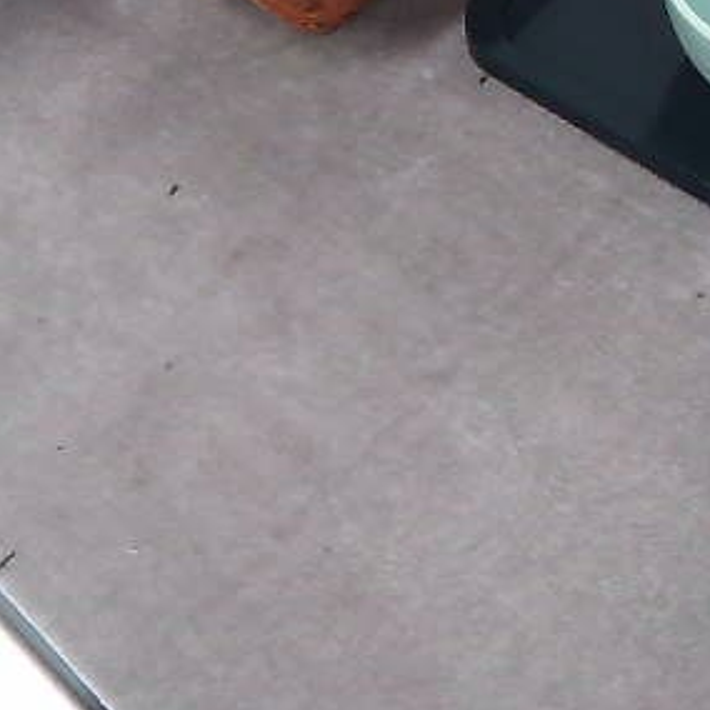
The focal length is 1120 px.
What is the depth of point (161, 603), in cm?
37.5
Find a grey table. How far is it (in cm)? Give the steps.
Pixel: (438, 471)
Opposite edges: (72, 669), (629, 163)
Size in the image = sqrt((629 - 72)^2 + (669 - 163)^2) = 753 px
Actual size ≈ 25.4 cm
Depth = focal length * actual size / size in the image = 1120 * 25.4 / 753 = 37.8 cm
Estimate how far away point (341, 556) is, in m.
0.362
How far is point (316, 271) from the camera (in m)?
0.405
